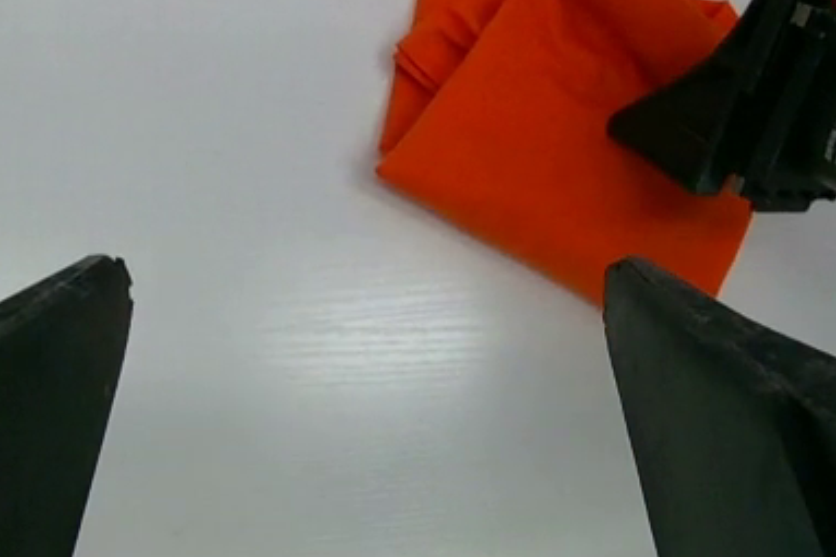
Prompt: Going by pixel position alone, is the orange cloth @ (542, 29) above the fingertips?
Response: Yes.

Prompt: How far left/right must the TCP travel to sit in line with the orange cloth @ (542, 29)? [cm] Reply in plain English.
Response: The side-to-side move that centers the gripper on the orange cloth @ (542, 29) is 8.3 centimeters to the right.

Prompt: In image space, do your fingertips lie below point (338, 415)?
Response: No.

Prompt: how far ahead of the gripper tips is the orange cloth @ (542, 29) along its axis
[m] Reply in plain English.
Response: The along-axis distance from the fingertips to the orange cloth @ (542, 29) works out to 0.269 meters.

